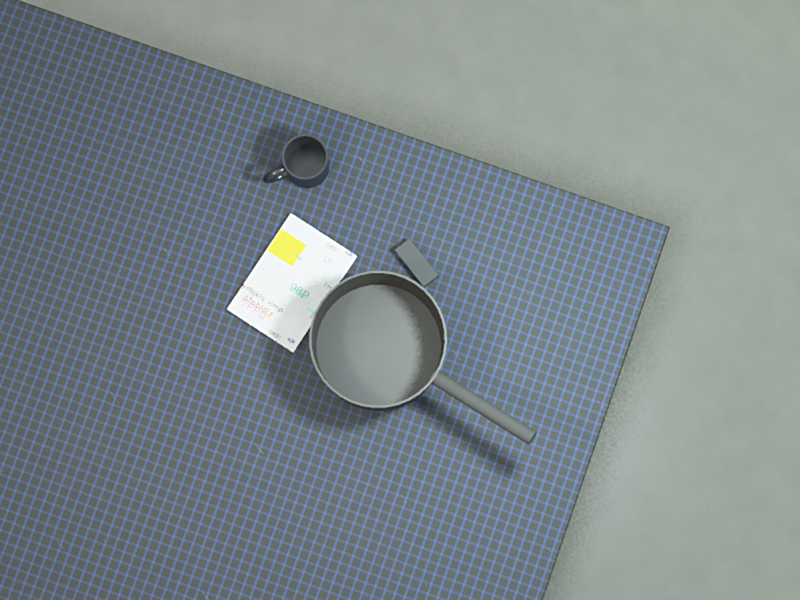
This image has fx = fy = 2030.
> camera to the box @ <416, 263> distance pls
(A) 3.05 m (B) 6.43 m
A
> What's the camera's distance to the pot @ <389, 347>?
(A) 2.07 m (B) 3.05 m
B
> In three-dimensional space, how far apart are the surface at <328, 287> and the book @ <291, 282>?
0.06 m
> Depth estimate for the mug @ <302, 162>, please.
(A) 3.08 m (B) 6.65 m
A
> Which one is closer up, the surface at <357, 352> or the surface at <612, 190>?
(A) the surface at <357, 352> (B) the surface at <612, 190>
A
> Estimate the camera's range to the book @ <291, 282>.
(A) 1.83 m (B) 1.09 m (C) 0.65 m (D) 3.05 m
D
